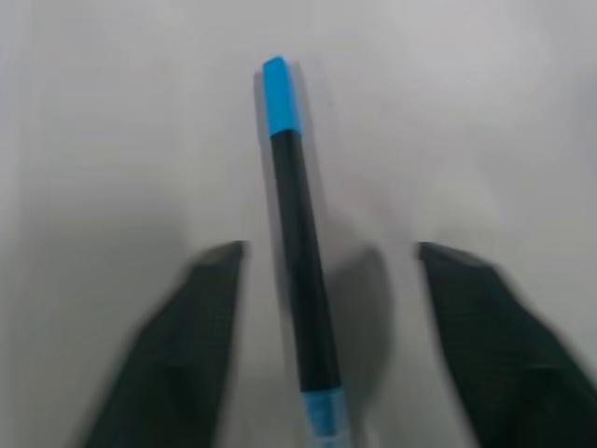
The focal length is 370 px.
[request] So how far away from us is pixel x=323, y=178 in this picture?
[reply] 0.123 meters
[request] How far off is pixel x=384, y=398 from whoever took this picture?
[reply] 0.100 meters
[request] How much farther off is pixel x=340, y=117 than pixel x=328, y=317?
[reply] 0.025 meters
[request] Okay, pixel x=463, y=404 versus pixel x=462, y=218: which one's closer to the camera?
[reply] pixel x=463, y=404
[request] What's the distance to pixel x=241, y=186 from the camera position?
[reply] 0.124 meters
